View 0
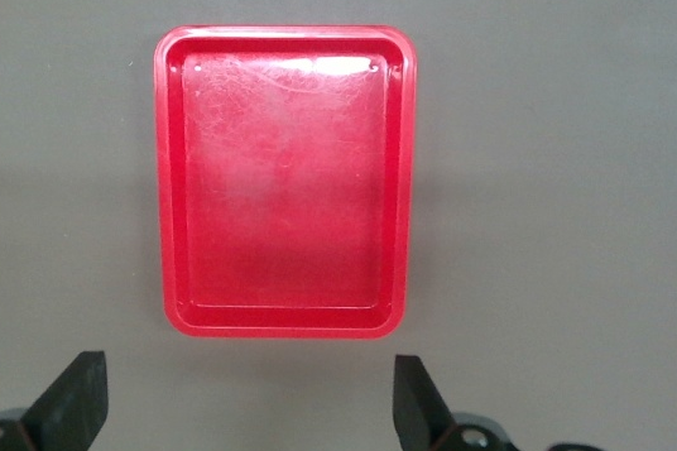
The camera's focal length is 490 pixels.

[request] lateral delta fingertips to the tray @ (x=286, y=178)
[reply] Right 0.5 in
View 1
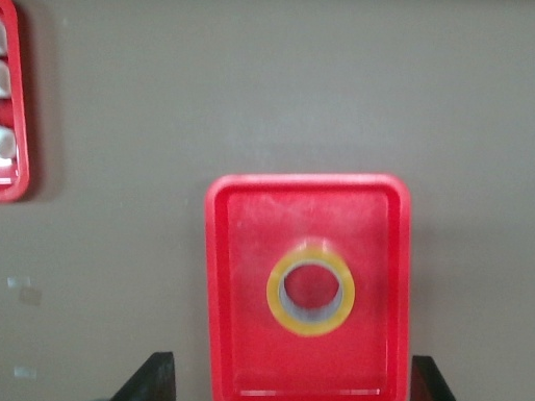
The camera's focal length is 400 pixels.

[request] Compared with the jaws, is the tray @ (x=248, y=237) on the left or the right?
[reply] Left
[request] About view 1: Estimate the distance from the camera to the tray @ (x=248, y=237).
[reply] Roughly 21.6 in
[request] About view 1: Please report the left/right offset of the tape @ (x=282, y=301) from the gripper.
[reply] Left 1.5 in
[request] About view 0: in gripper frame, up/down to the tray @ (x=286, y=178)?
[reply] Up 1.0 in
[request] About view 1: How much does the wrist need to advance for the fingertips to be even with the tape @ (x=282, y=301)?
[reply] Roughly 13.6 in
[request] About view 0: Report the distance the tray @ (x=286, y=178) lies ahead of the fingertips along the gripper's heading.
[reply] Roughly 14.9 in
